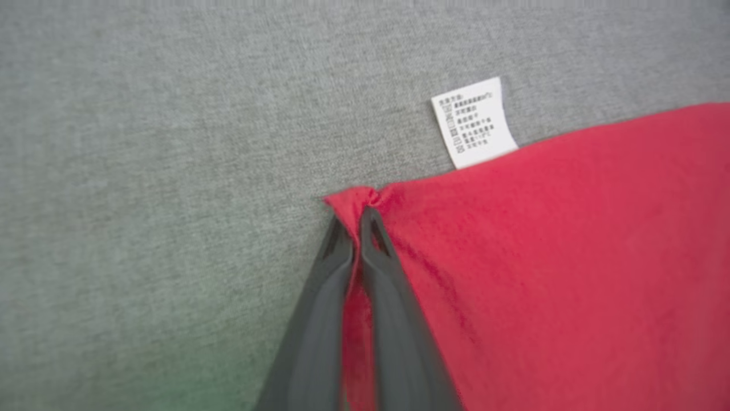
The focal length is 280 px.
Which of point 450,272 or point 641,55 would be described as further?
point 641,55

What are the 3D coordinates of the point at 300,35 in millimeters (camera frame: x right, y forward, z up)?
(-23, 103, 60)

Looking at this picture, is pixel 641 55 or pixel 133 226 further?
pixel 641 55

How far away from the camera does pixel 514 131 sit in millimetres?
103

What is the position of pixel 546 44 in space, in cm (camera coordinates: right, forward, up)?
(7.5, 11.2, 6.3)

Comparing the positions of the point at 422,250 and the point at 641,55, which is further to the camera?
the point at 641,55

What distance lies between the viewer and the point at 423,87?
10.3 cm

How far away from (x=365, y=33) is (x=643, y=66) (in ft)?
0.404

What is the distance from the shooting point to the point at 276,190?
0.300 feet

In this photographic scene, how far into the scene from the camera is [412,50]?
0.106 m

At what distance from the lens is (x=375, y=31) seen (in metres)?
0.106

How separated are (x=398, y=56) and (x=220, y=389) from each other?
12.5 cm

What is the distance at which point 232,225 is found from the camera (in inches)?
3.48

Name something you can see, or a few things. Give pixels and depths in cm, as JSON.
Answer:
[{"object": "red cloth", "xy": [512, 268], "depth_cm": 9.5}]

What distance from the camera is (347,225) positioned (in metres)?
0.089

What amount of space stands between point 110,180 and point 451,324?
11.9 cm

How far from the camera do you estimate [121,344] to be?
0.080m

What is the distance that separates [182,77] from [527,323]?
0.145 m
